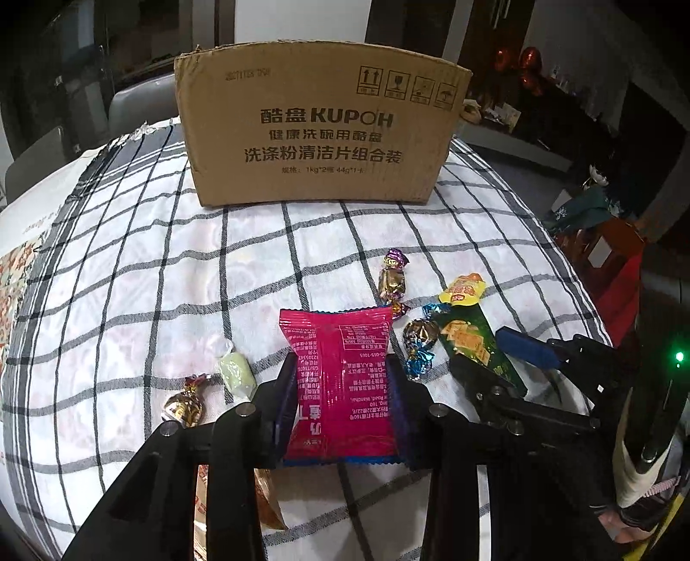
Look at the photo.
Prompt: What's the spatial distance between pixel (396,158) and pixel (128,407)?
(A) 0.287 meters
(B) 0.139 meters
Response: (A)

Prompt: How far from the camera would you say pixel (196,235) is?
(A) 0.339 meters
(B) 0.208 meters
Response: (B)

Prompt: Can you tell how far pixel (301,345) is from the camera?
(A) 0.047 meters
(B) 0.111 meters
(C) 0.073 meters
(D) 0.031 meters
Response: (B)

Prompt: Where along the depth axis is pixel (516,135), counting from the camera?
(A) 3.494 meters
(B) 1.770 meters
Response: (B)

